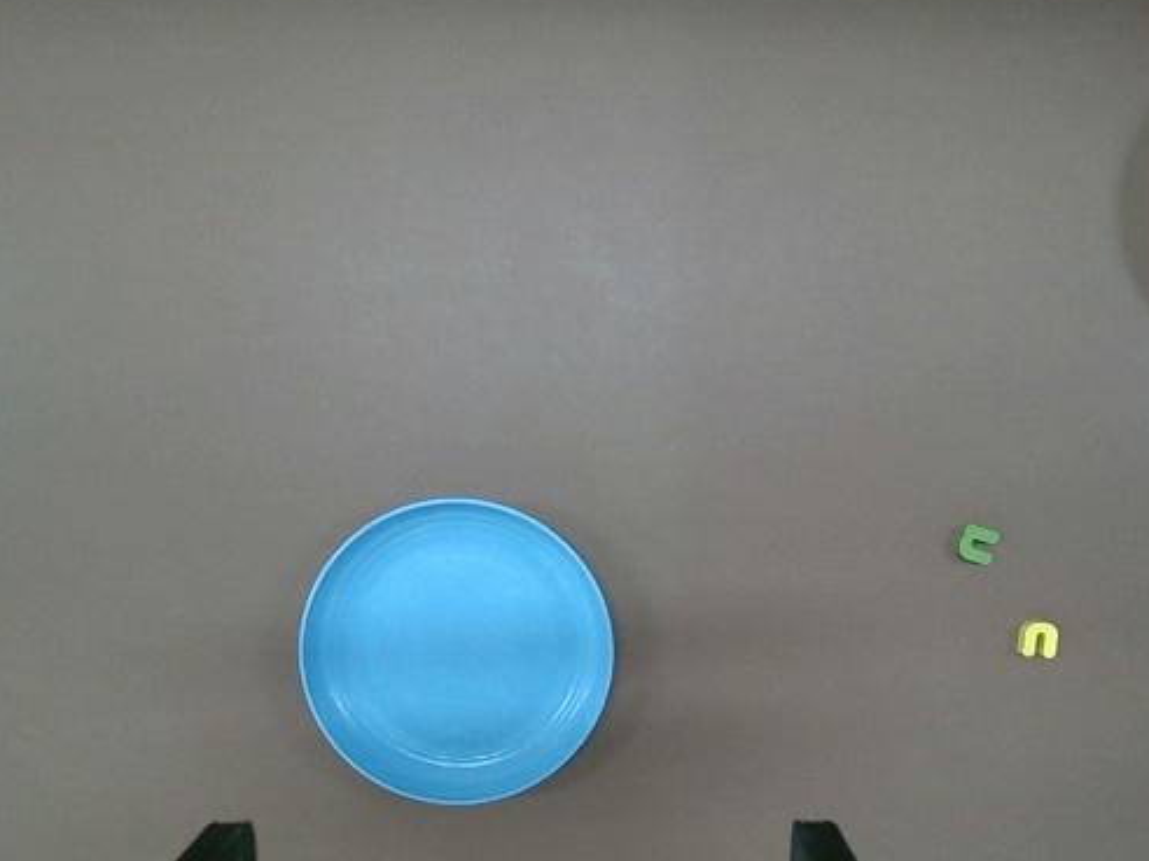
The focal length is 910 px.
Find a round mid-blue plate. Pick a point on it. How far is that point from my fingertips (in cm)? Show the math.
Where the fingertips would meet: pixel (527, 839), depth: about 16.4 cm
Round mid-blue plate: pixel (454, 621), depth: about 58.7 cm
Ahead = object depth - fingertip depth = 58.7 - 16.4 = 42.3 cm
Right of the fingertips: about -7.4 cm
Down from the fingertips: about 1.8 cm
Total distance = sqrt(ahead^2 + right^2 + down^2) = sqrt(42.3^2 + (-7.4)^2 + 1.8^2) = 43.0 cm
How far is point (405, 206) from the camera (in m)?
0.57
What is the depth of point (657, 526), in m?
0.59
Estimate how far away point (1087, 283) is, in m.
0.59
